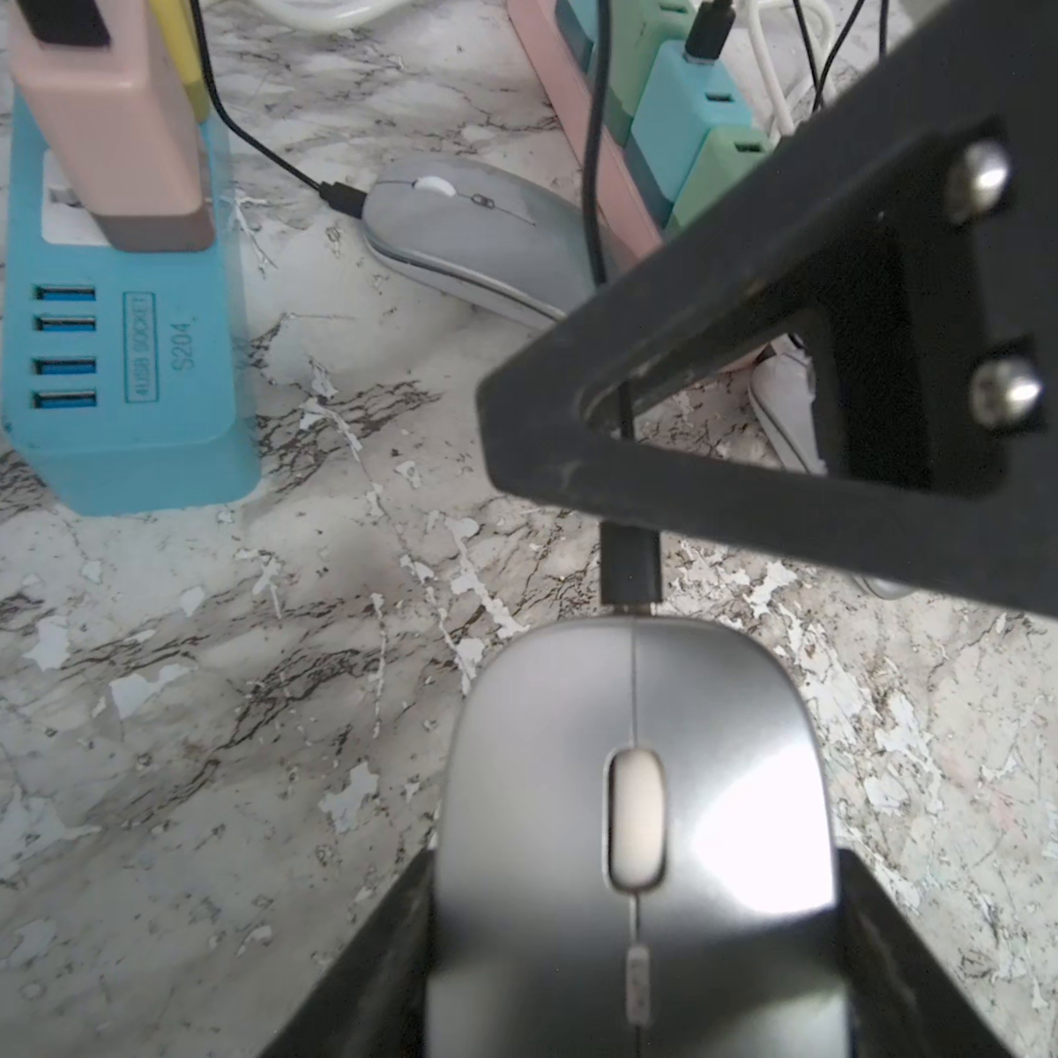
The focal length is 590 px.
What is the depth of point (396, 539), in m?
0.191
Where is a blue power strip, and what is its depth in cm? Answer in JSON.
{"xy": [126, 398], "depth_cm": 15.3}
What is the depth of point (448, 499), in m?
0.202
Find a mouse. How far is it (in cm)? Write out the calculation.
Position in the image: (637, 887)
Edges: (437, 836), (830, 836)
Apparent span = 830 − 437 = 393 px
Physical span ≈ 5.3 cm
Depth = focal length × physical span ÷ apparent span = 590 × 5.3 ÷ 393 = 8.0 cm
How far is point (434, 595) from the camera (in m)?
0.189
